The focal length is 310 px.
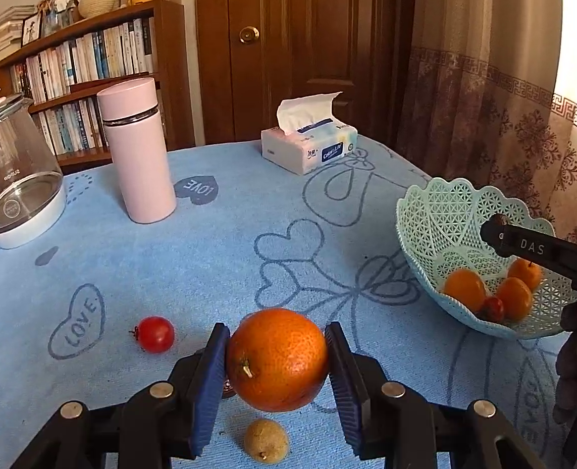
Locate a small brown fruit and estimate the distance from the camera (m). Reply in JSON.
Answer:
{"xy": [265, 440], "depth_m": 0.147}

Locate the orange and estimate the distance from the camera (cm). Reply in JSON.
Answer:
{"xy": [277, 359], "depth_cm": 9.3}

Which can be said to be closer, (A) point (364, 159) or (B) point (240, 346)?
(B) point (240, 346)

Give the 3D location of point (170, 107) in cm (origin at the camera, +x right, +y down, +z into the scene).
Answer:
(-40.5, -44.7, 96.2)

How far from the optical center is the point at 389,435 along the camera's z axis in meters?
0.060

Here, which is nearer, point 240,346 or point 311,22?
point 240,346

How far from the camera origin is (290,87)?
1.129 m

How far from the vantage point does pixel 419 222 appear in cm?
31.3

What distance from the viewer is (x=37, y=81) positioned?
2.786 ft

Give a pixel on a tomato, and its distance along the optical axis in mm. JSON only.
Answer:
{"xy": [154, 334], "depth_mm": 204}

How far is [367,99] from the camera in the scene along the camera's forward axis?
3.799 ft

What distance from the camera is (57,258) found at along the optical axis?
11.16 inches

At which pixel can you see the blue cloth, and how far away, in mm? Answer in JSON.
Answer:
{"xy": [79, 393], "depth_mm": 173}

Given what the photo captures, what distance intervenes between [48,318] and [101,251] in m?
0.100

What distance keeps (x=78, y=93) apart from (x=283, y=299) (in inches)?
45.22

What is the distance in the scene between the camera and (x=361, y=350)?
22.1 centimetres

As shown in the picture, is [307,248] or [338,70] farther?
[338,70]

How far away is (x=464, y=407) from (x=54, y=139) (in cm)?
150.6

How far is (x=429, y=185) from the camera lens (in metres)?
0.321

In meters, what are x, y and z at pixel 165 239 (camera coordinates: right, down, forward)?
(-0.133, 0.004, 0.319)

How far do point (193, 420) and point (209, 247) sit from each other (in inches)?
10.10
